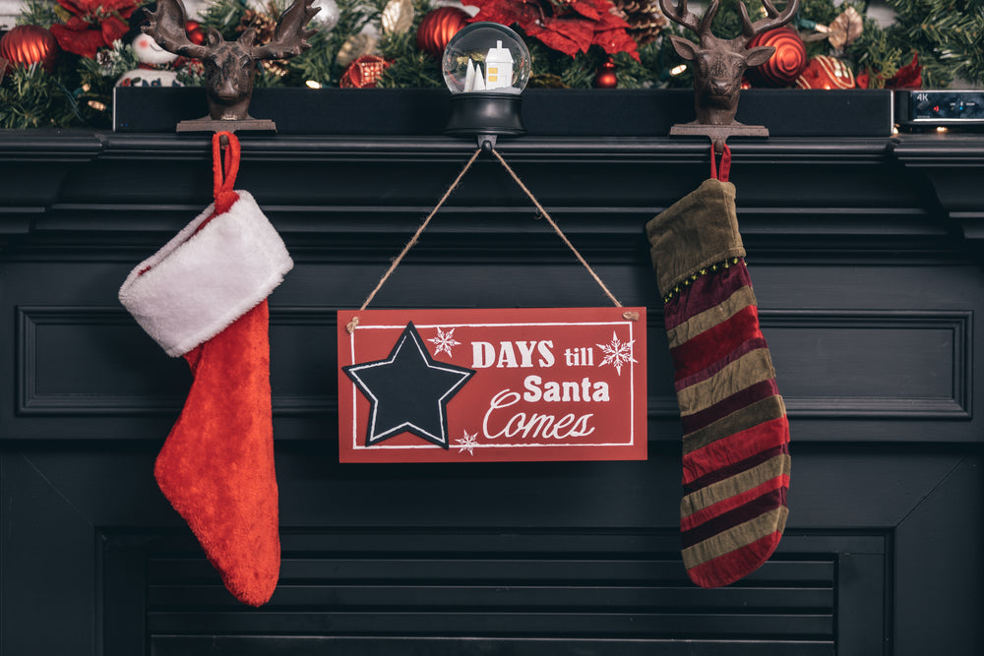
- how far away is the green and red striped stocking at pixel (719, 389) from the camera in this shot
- Approximately 1026 mm.
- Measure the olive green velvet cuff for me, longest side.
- It's 125 mm long.
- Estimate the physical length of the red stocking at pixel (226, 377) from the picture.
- Approximately 456 mm.
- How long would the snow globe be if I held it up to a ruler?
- Estimated 122 mm.
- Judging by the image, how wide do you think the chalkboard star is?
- I'd put it at 108 mm.
